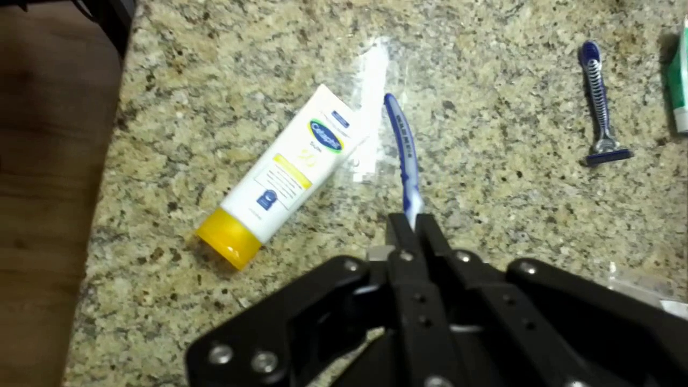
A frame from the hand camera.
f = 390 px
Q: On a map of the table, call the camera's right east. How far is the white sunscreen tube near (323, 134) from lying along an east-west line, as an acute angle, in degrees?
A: 51
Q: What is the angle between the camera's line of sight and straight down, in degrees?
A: 14
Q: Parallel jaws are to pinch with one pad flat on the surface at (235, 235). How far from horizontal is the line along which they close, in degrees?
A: 83
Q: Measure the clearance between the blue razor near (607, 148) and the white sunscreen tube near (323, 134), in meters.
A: 0.224
